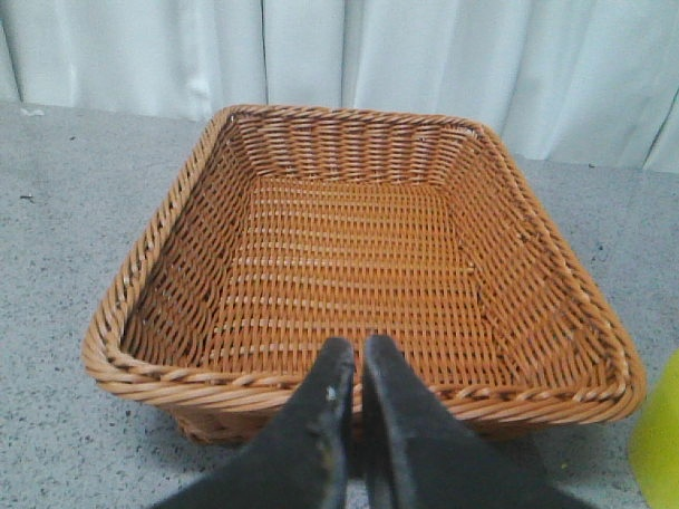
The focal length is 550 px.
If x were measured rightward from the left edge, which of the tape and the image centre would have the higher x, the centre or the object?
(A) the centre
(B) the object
B
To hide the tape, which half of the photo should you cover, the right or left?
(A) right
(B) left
A
